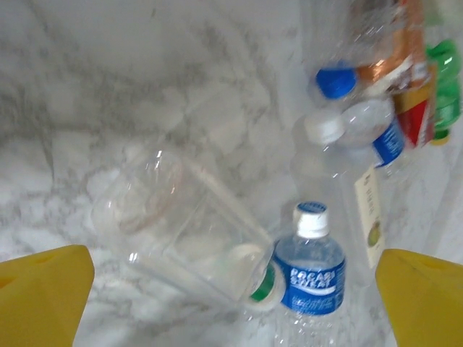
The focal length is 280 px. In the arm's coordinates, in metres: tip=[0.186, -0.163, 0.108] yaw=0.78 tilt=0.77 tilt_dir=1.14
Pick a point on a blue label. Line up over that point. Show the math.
Blue label: pixel (314, 293)
Going straight down, the gripper lands at: (122, 189)
Error right in the image ≈ 0.126 m
Error up in the image ≈ -0.102 m
Image right, in the arm's axes = (cos(yaw), sin(yaw)) = (cos(0.78), sin(0.78)) = (0.711, 0.703)
Image up, in the arm's axes = (-sin(yaw), cos(yaw)) = (-0.703, 0.711)
Move = error right × image right + error up × image up = 0.126 × (0.711, 0.703) + (-0.102) × (-0.703, 0.711) = (0.161, 0.016) m
New position = tip + move = (0.186, -0.163) + (0.161, 0.016) = (0.347, -0.147) m
Length of the move = √(0.161² + 0.016²) = 0.162 m
Lined up before the move (within 0.02 m)? 0.162 ≥ 0.02, so no
